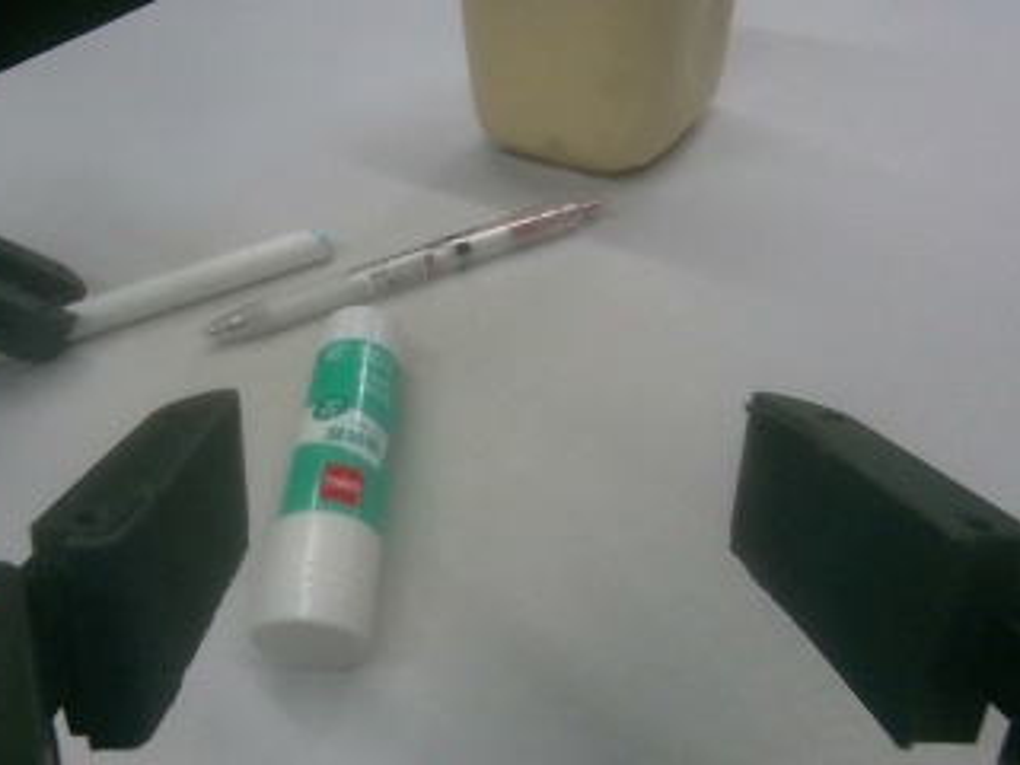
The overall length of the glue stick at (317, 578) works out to 97 mm.
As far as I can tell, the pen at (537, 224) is 244 mm from the camera.
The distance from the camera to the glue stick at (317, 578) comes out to 143 mm.
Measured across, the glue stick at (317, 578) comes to 24 mm.
